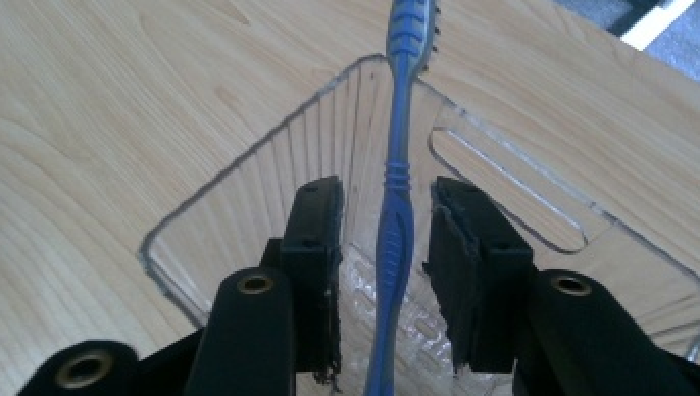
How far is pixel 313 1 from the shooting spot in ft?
1.069

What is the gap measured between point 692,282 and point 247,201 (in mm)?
114

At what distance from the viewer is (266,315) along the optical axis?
6.4 cm

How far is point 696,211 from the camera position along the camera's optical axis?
0.835 ft

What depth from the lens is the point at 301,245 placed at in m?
0.076

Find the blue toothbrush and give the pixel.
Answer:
(396, 205)

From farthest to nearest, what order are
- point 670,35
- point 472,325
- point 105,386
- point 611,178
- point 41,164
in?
point 670,35 → point 611,178 → point 41,164 → point 472,325 → point 105,386

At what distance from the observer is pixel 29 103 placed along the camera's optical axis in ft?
0.849

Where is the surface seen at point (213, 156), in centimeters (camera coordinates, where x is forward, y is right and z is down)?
(25.0, -7.8, -2.4)

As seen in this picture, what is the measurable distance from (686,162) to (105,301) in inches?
13.17

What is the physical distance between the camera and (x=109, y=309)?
0.203m

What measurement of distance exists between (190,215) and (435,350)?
13.7 centimetres

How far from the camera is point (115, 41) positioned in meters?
0.290

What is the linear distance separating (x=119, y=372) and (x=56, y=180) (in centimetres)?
22.2

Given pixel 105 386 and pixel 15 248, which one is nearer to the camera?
pixel 105 386

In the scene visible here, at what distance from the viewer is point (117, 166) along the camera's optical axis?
24.2 cm

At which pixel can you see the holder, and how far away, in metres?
(247,190), 0.128 metres

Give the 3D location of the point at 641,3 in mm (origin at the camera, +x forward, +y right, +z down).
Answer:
(1336, 877, -587)

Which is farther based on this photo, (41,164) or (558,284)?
(41,164)
